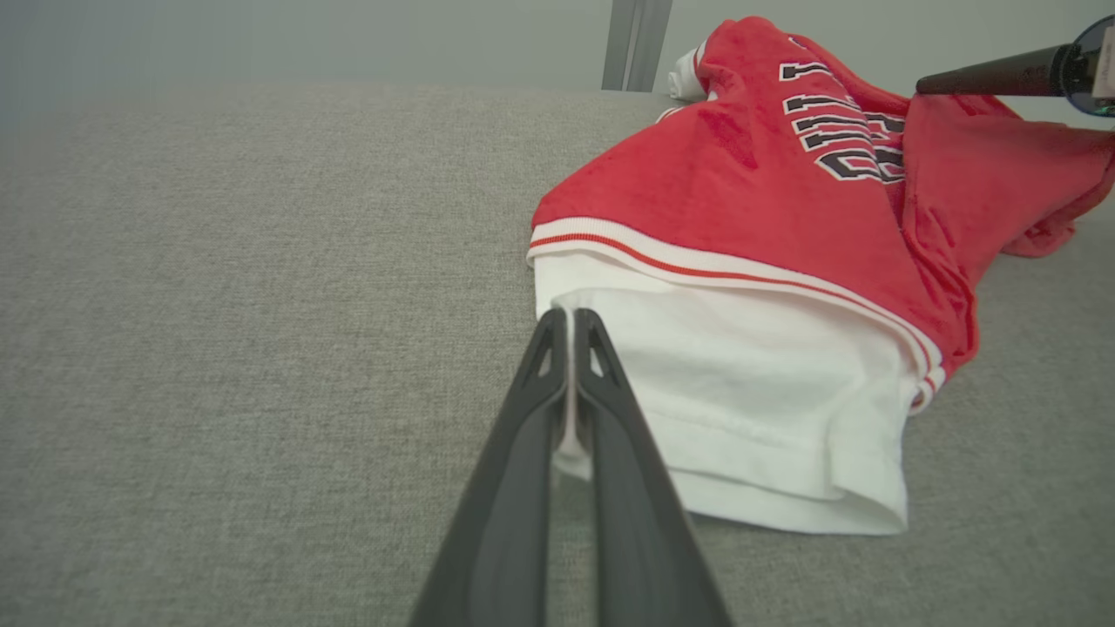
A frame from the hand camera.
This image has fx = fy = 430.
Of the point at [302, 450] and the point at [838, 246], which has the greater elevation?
The point at [838, 246]
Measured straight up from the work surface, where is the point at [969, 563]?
0.0 inches
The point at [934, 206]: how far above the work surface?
1.0 inches
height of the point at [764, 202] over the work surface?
0.7 inches
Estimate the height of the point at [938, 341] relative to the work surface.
0.7 inches
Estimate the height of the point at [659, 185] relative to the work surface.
0.8 inches
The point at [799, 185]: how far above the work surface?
0.8 inches
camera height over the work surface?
5.1 inches
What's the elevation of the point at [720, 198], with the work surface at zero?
0.7 inches
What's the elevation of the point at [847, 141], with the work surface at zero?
1.2 inches
